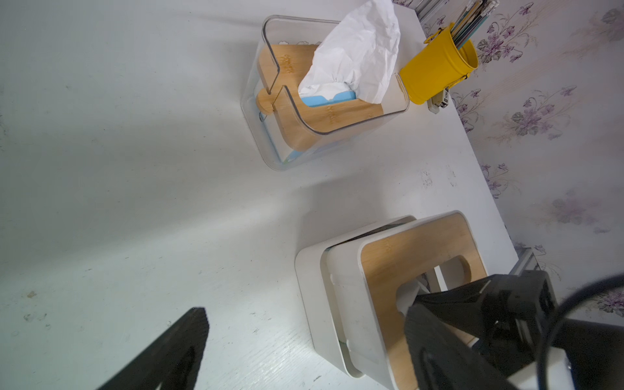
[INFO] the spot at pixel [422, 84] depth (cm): 46.2
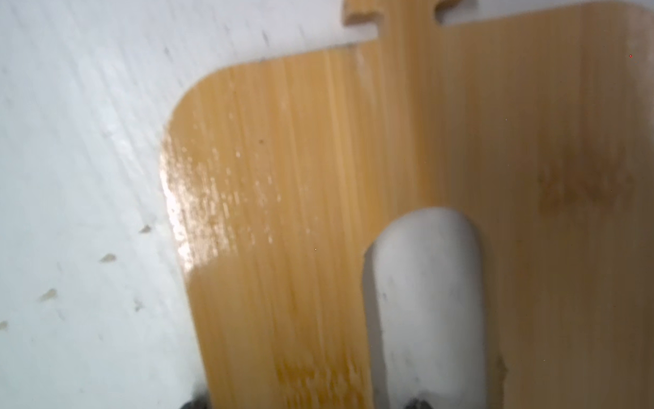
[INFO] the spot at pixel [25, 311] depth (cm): 8.3
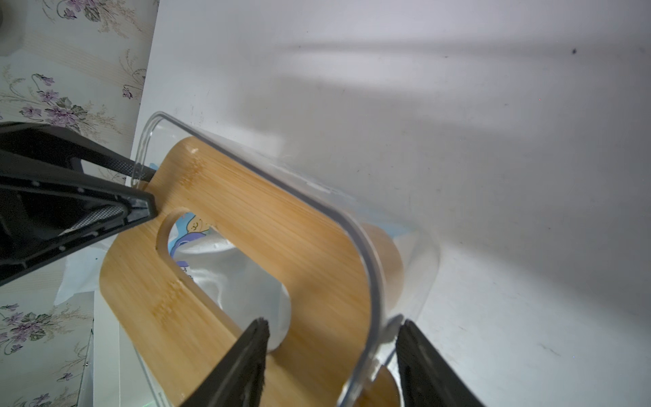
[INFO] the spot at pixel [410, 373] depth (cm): 7.3
